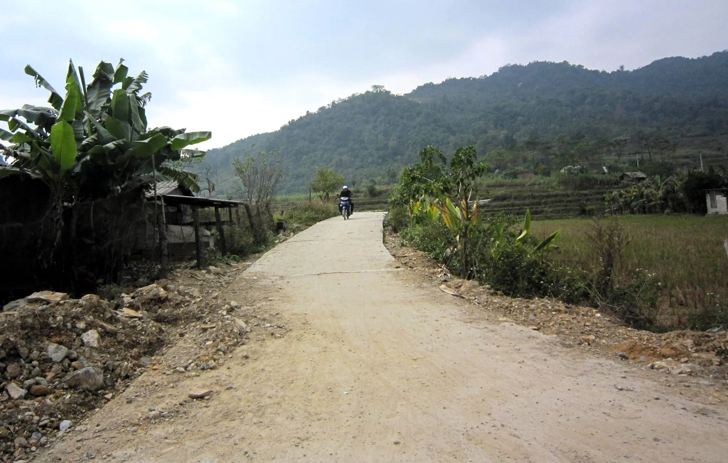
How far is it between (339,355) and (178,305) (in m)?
2.95

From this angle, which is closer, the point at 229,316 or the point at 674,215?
the point at 229,316

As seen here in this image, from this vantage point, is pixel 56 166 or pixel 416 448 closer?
pixel 416 448

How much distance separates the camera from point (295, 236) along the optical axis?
1820 centimetres

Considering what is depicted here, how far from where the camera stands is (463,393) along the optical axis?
4.25 m

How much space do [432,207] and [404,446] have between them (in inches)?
432

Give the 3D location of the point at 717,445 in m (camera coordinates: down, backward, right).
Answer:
(1.35, -3.23, 2.24)

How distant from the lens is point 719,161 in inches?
2078

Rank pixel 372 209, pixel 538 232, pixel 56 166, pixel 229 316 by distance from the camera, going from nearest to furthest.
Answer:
pixel 229 316 < pixel 56 166 < pixel 538 232 < pixel 372 209

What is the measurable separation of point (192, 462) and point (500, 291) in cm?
575

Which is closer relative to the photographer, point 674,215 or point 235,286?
point 235,286

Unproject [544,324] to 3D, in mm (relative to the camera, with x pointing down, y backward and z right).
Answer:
(1163, -6355, 2248)

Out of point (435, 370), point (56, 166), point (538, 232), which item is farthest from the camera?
point (538, 232)

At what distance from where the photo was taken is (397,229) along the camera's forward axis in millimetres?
19078

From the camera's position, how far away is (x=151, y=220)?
407 inches

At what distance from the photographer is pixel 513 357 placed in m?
5.17

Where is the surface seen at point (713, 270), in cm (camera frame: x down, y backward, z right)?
(77, -996, 682)

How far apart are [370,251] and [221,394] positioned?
867 centimetres

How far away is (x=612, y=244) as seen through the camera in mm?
7406

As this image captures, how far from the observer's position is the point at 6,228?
7.74 meters

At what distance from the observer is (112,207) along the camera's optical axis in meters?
8.62

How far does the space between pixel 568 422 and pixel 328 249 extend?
10.5 m

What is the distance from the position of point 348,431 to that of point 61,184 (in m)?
7.25
